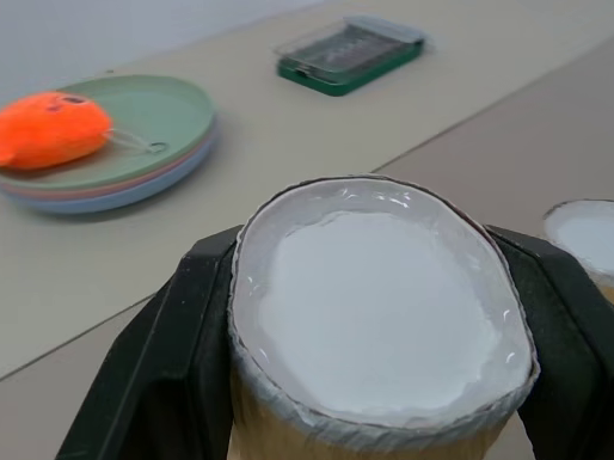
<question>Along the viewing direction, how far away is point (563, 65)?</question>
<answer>52.0 cm.</answer>
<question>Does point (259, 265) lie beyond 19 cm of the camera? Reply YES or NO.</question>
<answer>NO.</answer>
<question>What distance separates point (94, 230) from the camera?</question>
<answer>35.9 cm.</answer>
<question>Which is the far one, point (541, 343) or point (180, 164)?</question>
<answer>Point (180, 164).</answer>
